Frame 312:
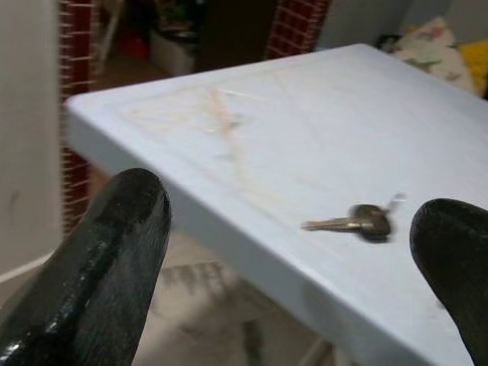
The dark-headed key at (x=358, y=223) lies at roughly 0.325 m from the camera.
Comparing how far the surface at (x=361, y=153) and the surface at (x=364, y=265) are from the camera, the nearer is the surface at (x=364, y=265).
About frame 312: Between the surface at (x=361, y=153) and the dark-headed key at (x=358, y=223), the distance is 0.151 m.
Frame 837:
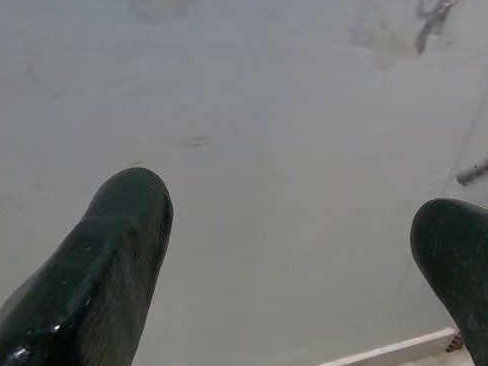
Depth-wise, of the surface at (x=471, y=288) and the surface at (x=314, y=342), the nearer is the surface at (x=471, y=288).
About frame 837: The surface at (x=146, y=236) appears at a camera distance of 0.083 m.
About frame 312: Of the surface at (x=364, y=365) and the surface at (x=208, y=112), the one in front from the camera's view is the surface at (x=364, y=365).
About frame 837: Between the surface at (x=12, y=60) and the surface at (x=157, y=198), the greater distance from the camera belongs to the surface at (x=12, y=60).
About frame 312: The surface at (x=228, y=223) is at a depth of 0.305 m.
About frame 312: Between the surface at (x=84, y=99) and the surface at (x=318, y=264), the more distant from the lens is the surface at (x=84, y=99).
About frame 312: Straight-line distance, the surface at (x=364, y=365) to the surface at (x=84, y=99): 0.332 m.
